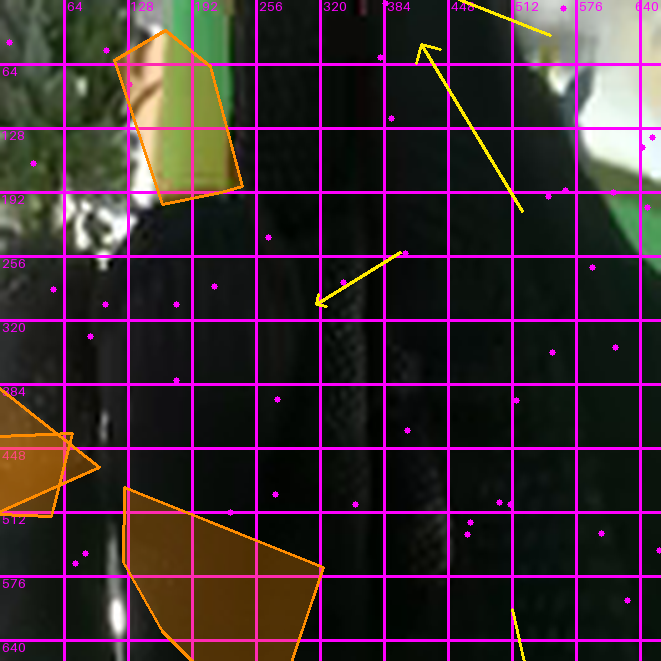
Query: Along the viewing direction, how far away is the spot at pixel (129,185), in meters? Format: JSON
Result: {"result_m": 2.77}
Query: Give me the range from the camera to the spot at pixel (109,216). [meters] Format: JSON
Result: {"result_m": 2.73}
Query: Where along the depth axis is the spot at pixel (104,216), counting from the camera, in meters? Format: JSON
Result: {"result_m": 2.73}
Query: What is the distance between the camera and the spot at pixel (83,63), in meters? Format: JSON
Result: {"result_m": 2.56}
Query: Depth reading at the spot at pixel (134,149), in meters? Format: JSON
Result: {"result_m": 2.78}
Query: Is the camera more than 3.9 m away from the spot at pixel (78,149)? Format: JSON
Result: {"result": false}
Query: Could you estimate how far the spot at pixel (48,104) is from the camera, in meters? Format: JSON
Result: {"result_m": 2.50}
